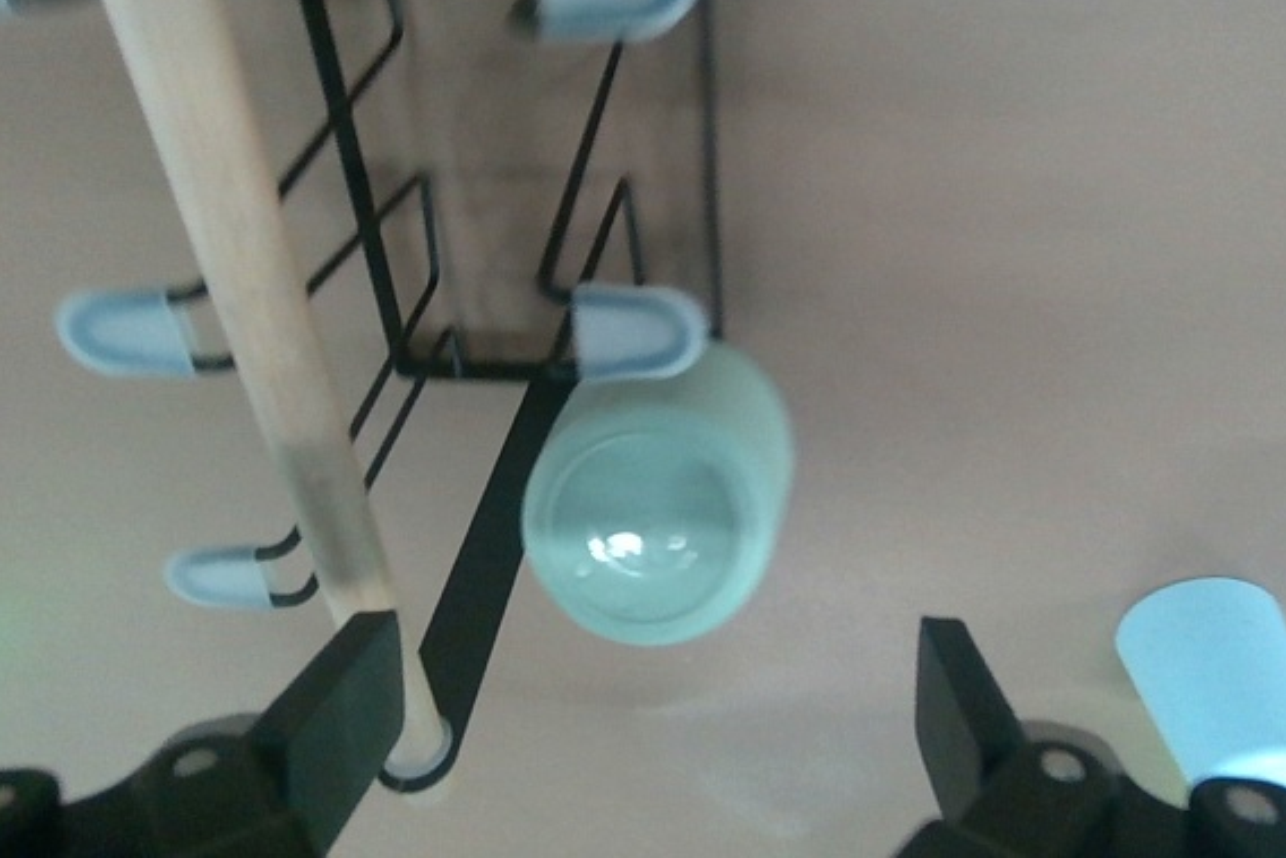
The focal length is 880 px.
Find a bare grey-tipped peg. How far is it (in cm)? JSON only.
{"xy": [639, 331], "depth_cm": 16.8}
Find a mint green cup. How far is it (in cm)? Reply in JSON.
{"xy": [659, 496], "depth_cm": 20.0}
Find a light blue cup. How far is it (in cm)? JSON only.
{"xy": [1232, 696], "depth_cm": 36.6}
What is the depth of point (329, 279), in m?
0.339
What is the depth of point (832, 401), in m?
0.359
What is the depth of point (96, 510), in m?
0.414
